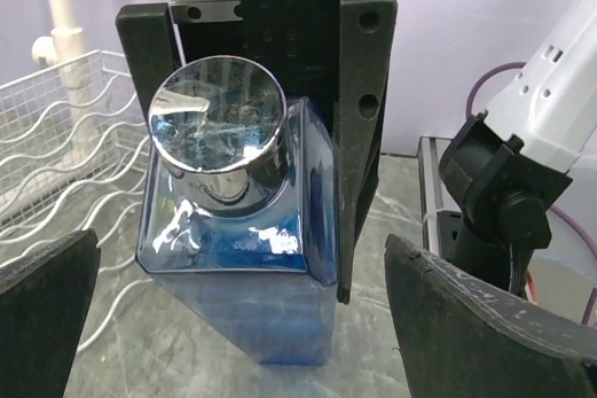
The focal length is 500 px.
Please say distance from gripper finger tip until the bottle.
13 mm
